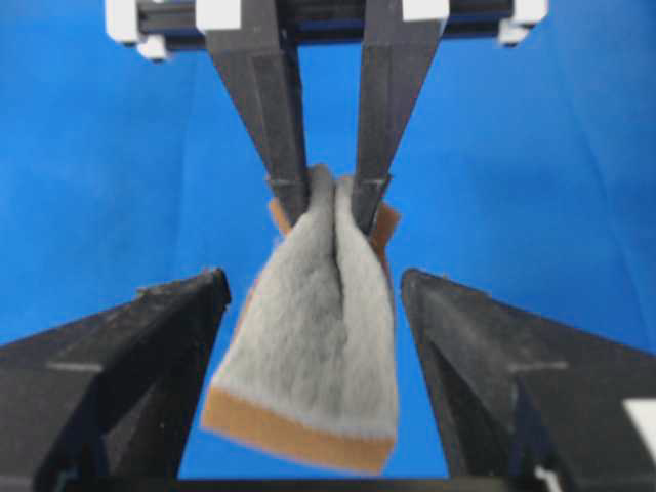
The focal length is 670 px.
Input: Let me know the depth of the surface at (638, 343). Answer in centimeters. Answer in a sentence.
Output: From the viewpoint of this photo, the surface at (638, 343) is 38.8 cm away.
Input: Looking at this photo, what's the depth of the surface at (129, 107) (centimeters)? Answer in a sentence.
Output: The surface at (129, 107) is at a depth of 53.0 cm.
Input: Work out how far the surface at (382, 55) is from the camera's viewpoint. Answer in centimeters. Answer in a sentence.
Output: The surface at (382, 55) lies at roughly 22.8 cm from the camera.
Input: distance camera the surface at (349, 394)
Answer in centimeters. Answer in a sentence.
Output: The estimated depth of the surface at (349, 394) from the camera is 20.2 cm.
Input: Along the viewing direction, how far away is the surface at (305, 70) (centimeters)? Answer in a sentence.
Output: From the lens, the surface at (305, 70) is about 54.9 cm away.
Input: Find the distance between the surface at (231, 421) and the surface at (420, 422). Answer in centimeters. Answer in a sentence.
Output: The direct distance between the surface at (231, 421) and the surface at (420, 422) works out to 18.5 cm.
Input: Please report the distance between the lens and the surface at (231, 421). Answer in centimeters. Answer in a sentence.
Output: The surface at (231, 421) has a depth from the camera of 20.2 cm.
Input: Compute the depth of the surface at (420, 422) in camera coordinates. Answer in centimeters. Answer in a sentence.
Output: From where the picture was taken, the surface at (420, 422) is about 36.3 cm away.
